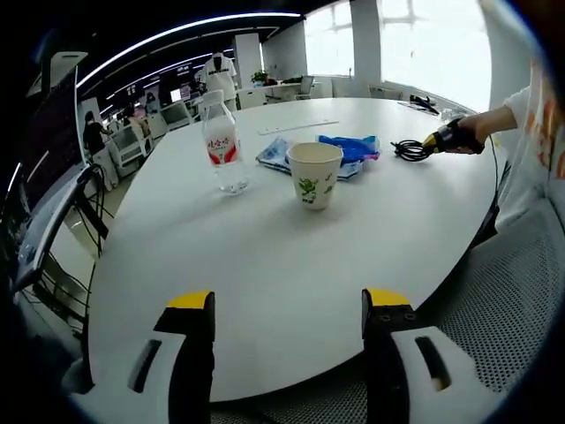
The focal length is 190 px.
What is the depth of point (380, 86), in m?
2.214
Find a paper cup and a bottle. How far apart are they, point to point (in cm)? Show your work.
Paper cup: at (314, 162), depth ≈ 21.2 cm
Bottle: at (218, 130), depth ≈ 23.7 cm
Difference in the image plane ≈ 14.4 cm
Depth difference = 23.7 - 21.2 = 2.5 cm
Straight-line distance = √(difference in the image plane² + depth difference²) = √(14.4² + 2.5²) = 14.6 cm
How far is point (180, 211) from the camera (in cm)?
29.5
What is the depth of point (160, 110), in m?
1.858
